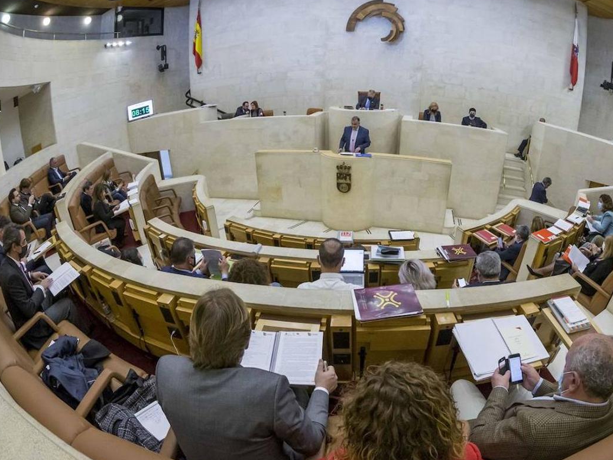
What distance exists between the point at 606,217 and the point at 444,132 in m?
4.58

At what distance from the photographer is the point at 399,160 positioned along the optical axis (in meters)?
8.50

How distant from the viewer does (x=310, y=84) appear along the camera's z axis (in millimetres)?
13118

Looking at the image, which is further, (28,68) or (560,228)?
(28,68)

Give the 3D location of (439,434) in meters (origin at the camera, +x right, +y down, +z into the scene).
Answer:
(0.40, 0.62, 1.32)

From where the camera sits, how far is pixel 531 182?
35.0 feet

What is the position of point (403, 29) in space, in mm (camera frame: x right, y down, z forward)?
(2678, -5524, 12103)

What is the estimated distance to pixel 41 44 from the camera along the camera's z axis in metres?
8.78

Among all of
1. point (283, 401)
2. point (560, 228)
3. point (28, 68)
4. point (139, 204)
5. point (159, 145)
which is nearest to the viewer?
point (283, 401)

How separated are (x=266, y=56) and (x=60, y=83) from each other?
573 cm

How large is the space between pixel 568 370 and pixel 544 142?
10045 mm

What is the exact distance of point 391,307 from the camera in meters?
2.62

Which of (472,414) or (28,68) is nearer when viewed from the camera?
(472,414)

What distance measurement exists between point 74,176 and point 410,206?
6.64 meters

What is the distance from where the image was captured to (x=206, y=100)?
13.8 metres

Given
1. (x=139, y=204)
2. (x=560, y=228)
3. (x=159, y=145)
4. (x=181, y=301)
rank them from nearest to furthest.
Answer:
1. (x=181, y=301)
2. (x=560, y=228)
3. (x=139, y=204)
4. (x=159, y=145)

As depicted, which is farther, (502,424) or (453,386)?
(453,386)

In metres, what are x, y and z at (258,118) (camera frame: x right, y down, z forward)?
(-1.20, -2.76, 10.97)

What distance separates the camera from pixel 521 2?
37.3ft

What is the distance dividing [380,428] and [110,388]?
6.67 feet

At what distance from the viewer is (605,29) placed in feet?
38.7

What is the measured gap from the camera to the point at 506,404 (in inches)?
80.7

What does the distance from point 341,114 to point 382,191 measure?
294 cm
